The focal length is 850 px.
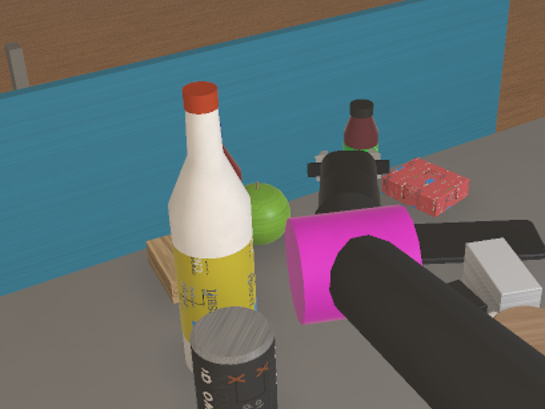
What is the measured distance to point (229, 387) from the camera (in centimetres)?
73.0

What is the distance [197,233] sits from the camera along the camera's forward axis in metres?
0.754

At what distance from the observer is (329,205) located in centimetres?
78.7

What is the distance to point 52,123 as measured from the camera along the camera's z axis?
4.080 ft

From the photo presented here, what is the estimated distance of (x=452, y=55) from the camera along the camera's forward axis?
1.575 m

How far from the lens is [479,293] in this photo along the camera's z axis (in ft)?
3.012

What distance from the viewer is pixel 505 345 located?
51.0 cm

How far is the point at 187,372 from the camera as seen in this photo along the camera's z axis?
0.861 m

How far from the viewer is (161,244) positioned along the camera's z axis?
3.275 feet
